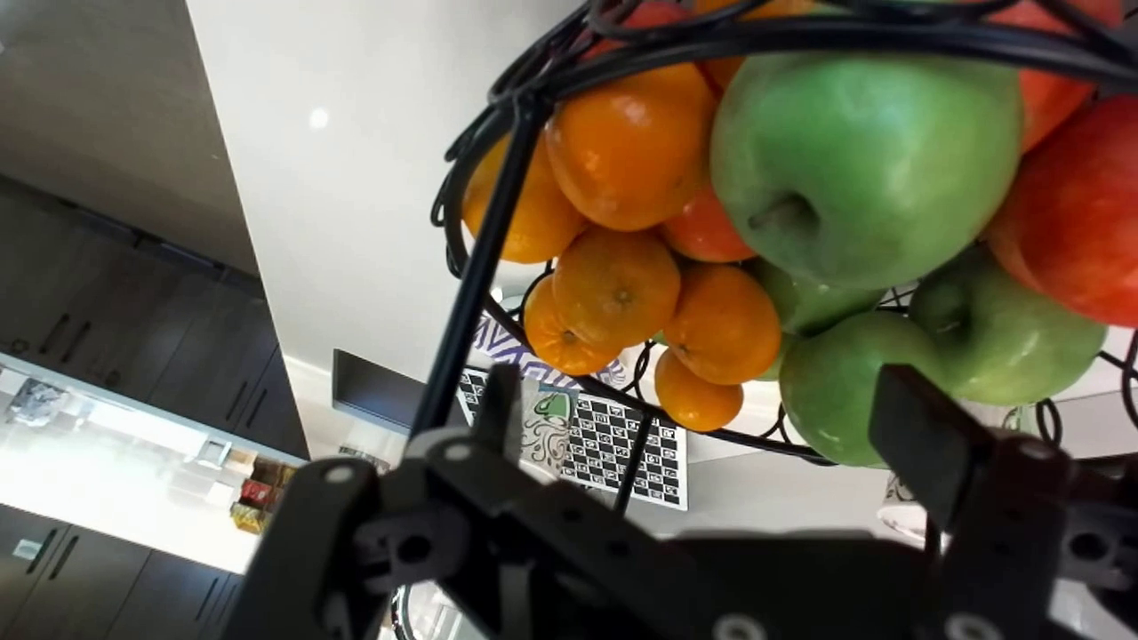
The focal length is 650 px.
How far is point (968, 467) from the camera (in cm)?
12.5
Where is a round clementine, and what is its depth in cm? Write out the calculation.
Position in the image: (618, 272)
Edge pixels: (552, 283), (678, 294)
Size in the image = √((678 − 552)² + (294 − 283)²) = 126 px
Actual size ≈ 5.4 cm
Depth = focal length × actual size / size in the image = 650 × 5.4 / 126 = 27.9 cm
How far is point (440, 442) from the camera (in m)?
0.117
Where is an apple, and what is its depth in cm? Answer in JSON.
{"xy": [867, 139], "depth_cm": 14.1}
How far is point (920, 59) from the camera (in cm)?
13.7
